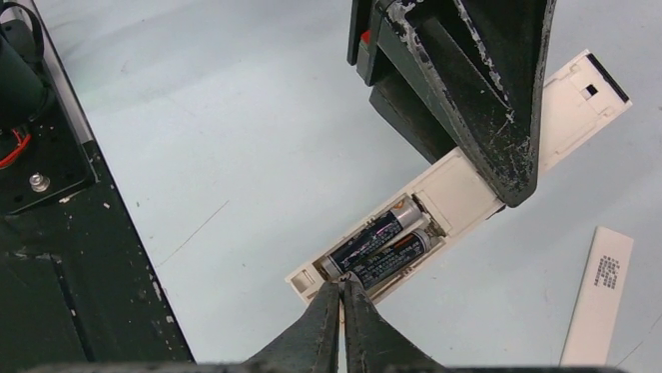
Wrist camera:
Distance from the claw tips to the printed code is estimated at 27 centimeters.
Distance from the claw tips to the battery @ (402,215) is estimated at 4 centimeters.
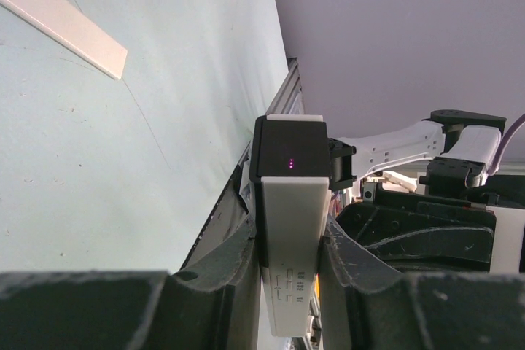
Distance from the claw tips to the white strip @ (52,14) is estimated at 20 centimeters.
